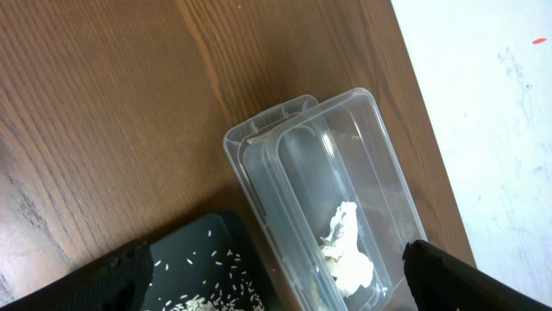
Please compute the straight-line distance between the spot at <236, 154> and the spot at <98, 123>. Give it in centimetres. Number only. 14.0
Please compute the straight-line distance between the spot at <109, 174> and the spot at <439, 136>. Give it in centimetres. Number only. 51.7
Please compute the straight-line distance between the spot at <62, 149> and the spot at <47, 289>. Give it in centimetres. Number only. 23.8
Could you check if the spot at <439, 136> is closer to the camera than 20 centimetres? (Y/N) N
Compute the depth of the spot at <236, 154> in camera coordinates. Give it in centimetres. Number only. 32.5
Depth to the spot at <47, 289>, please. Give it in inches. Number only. 2.4
